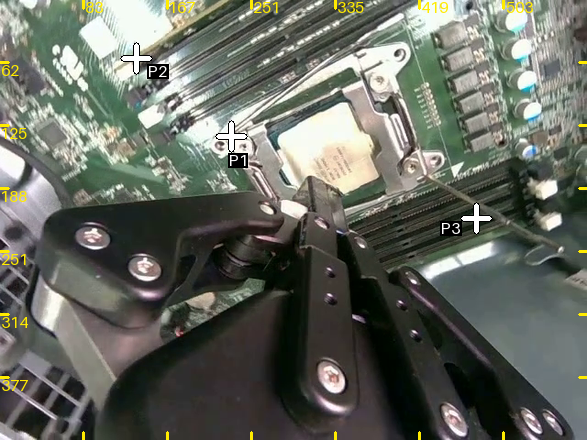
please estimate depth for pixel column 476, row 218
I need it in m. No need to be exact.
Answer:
about 0.20m
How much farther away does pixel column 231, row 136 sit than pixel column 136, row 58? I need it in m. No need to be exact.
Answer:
about 0.03m
